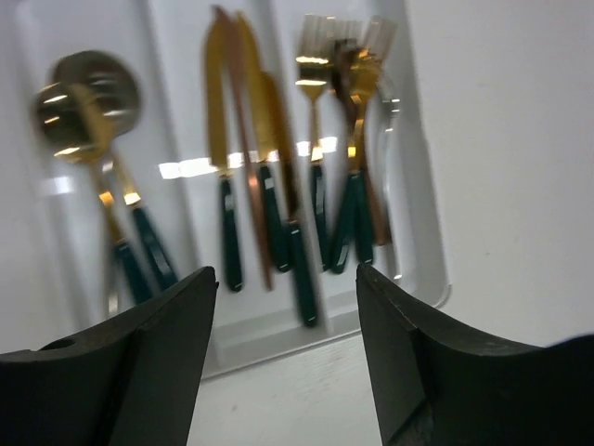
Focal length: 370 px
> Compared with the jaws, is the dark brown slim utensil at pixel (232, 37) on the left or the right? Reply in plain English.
It's left for the dark brown slim utensil at pixel (232, 37).
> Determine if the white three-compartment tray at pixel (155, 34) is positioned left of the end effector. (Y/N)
Y
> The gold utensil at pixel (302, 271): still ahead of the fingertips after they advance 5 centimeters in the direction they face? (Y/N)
Y
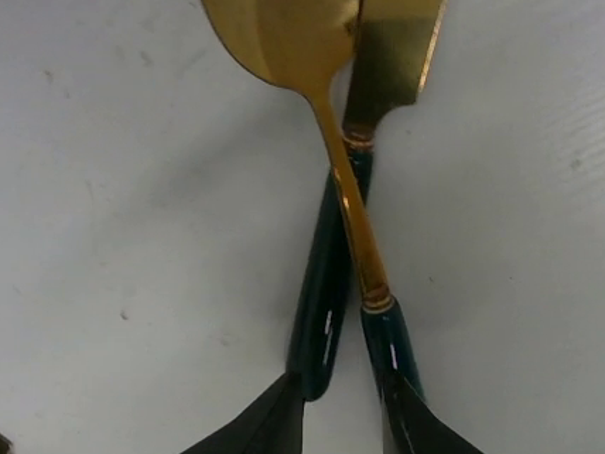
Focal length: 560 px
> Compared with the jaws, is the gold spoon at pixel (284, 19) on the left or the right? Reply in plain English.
It's left for the gold spoon at pixel (284, 19).
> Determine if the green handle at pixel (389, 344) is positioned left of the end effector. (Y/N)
N
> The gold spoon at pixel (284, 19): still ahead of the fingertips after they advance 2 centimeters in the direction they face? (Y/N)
Y
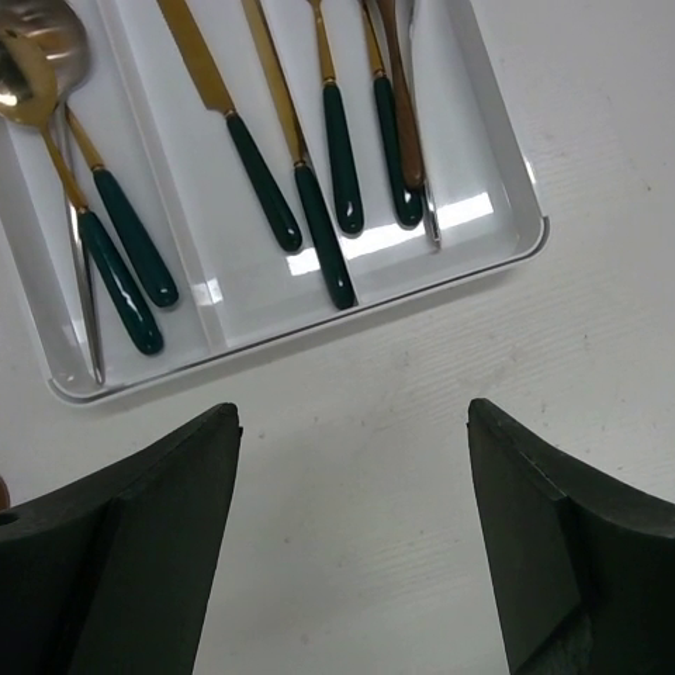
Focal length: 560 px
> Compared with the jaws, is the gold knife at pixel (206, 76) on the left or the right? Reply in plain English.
It's left for the gold knife at pixel (206, 76).
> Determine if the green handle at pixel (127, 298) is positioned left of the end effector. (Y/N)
Y
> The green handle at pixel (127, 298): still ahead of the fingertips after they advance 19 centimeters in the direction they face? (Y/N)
N
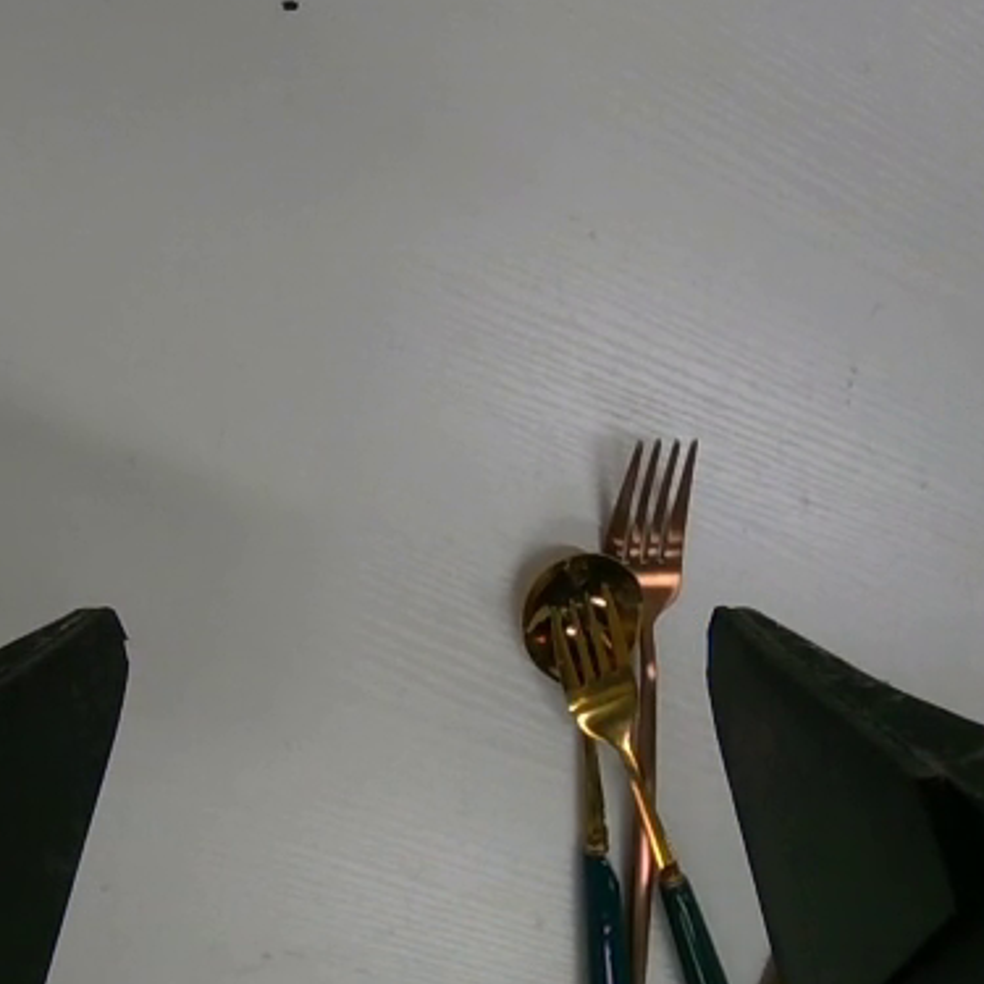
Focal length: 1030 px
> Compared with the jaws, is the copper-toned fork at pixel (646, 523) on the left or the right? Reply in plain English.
It's right for the copper-toned fork at pixel (646, 523).
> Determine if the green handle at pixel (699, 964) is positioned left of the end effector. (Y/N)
N
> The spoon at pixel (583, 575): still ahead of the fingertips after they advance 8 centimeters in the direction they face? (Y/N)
Y
